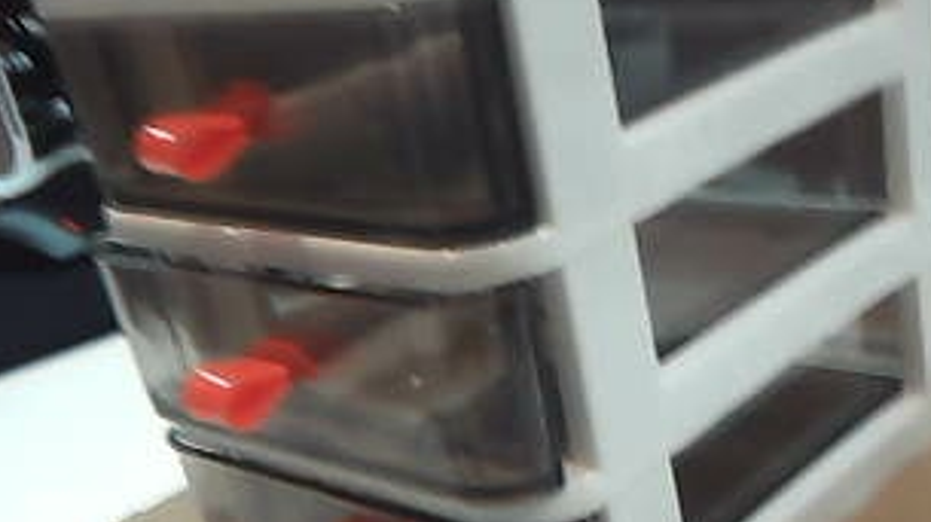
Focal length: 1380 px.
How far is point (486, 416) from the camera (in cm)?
25.8
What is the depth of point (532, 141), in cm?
23.6
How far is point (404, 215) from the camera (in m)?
0.248
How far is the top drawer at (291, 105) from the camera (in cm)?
26.2
